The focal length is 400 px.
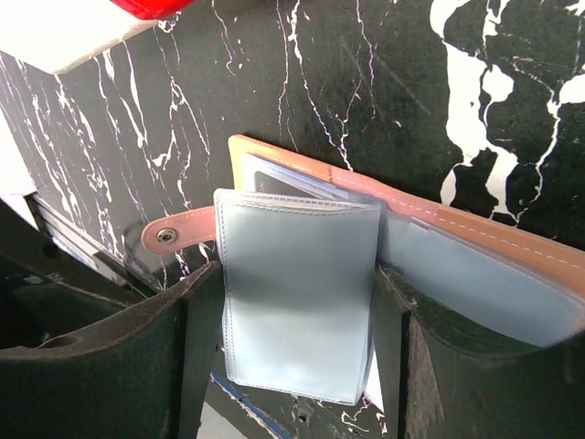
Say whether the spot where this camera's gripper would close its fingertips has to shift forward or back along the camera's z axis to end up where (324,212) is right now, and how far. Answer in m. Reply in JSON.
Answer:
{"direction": "back", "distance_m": 0.018}

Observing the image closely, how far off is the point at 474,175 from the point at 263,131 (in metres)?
0.09

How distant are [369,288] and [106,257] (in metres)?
0.38

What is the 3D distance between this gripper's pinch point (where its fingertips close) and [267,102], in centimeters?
6.7

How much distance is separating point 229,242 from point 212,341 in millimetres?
34

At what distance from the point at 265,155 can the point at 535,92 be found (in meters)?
0.10

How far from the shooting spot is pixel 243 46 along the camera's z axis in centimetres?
15.5

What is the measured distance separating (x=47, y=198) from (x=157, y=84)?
0.40 metres

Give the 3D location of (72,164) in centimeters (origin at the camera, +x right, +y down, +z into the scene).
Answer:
(-20.7, -5.2, 38.5)

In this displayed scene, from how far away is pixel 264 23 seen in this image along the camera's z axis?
0.14 metres

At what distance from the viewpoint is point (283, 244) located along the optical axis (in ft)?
0.45

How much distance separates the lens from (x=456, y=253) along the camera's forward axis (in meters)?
0.11

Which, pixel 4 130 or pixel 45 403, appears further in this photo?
pixel 4 130

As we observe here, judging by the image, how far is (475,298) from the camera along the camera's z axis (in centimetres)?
11.3

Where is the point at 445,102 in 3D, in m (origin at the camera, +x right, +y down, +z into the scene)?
(0.042, -0.032, 0.107)

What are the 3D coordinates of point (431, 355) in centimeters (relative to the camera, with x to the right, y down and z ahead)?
(2.5, 2.4, 6.9)

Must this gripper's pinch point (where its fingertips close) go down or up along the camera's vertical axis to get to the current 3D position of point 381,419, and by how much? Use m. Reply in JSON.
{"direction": "down", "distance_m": 0.079}

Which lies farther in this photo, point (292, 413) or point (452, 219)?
point (292, 413)

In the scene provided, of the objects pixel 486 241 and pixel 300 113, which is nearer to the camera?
pixel 486 241

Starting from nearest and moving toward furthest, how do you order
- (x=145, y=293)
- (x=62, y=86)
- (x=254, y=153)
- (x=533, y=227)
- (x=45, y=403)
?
(x=45, y=403), (x=533, y=227), (x=254, y=153), (x=62, y=86), (x=145, y=293)

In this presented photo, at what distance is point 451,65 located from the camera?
102 mm

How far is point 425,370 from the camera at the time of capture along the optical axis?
7.3 centimetres

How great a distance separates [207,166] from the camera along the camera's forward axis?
210mm

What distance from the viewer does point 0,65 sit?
42.2 centimetres

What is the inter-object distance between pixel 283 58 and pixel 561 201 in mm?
101

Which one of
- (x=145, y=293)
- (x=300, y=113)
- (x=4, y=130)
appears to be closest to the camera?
(x=300, y=113)

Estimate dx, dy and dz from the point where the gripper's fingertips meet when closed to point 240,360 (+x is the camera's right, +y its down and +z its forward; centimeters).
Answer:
(-2.3, 4.0, 1.8)
